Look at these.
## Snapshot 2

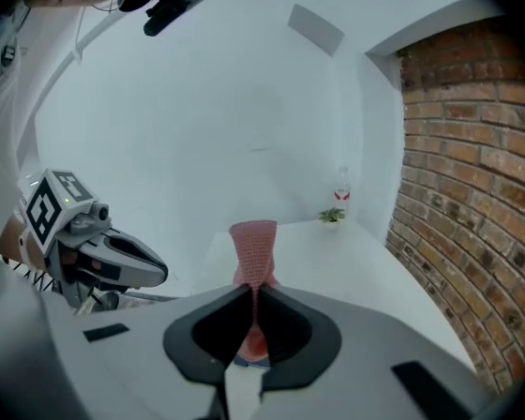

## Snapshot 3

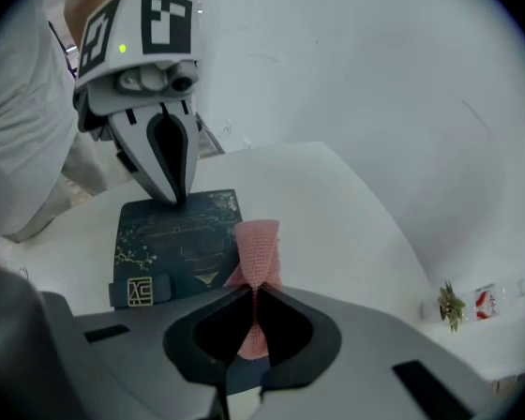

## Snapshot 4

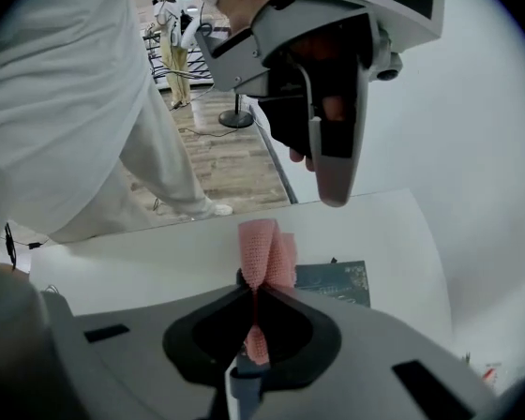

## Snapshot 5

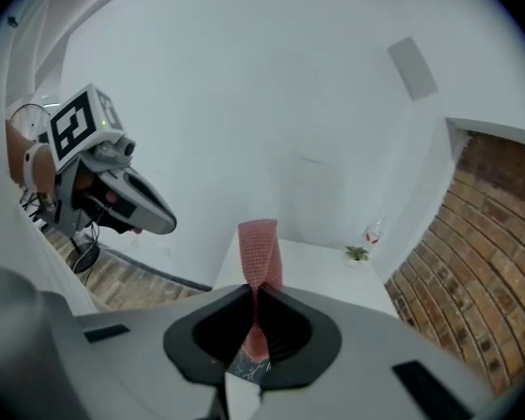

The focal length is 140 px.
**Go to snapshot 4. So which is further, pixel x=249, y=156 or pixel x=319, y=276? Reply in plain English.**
Between pixel x=249, y=156 and pixel x=319, y=276, the greater distance from the camera belongs to pixel x=249, y=156.

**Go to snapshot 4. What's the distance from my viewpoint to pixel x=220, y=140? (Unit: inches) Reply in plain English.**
The z-distance from the camera to pixel x=220, y=140 is 48.5 inches.

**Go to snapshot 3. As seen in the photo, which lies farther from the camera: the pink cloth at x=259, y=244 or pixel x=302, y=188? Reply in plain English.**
Of the pink cloth at x=259, y=244 and pixel x=302, y=188, the more distant from the viewpoint is pixel x=302, y=188.

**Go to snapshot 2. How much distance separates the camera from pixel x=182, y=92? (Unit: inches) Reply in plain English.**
In camera coordinates, pixel x=182, y=92 has a depth of 17.9 inches.

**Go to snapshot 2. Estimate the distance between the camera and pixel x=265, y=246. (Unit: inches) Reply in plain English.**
Pixel x=265, y=246 has a depth from the camera of 4.4 inches.

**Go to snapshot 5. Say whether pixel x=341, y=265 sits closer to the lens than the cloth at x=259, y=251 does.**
Nope

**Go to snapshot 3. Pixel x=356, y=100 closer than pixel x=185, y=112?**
Nope

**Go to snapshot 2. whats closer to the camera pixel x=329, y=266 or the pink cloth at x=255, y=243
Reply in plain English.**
Of the two, pixel x=329, y=266 and the pink cloth at x=255, y=243, the one nearest the camera is the pink cloth at x=255, y=243.

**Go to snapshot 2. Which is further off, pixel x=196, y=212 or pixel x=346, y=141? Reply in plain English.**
Depth comparison of pixel x=196, y=212 and pixel x=346, y=141: the farther is pixel x=196, y=212.

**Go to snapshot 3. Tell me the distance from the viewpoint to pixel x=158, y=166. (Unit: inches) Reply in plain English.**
From the lens, pixel x=158, y=166 is about 4.1 inches away.

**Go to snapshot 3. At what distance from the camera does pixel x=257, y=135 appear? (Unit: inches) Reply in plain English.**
The depth at pixel x=257, y=135 is 28.8 inches.

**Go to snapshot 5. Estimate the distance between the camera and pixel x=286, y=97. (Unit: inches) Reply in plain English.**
Seen from the camera, pixel x=286, y=97 lies at a depth of 17.0 inches.

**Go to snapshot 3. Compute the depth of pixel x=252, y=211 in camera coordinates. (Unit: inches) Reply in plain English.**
The camera sees pixel x=252, y=211 at a depth of 7.1 inches.

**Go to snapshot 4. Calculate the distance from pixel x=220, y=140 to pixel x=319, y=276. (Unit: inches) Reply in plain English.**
Going straight from pixel x=220, y=140 to pixel x=319, y=276 covers 55.0 inches.

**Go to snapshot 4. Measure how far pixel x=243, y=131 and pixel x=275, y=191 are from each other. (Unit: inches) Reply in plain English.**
The estimated distance from pixel x=275, y=191 to pixel x=243, y=131 is 31.2 inches.

